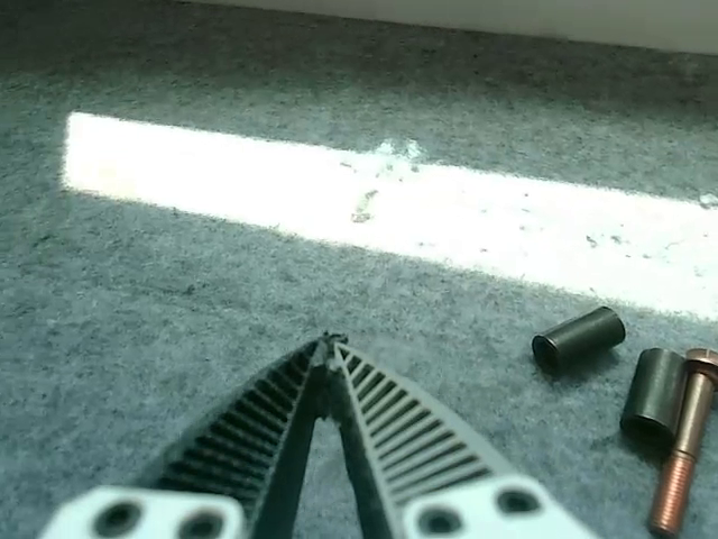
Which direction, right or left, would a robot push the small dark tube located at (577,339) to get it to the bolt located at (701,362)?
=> Right.
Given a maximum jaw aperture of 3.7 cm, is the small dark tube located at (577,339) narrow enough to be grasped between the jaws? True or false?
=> True.
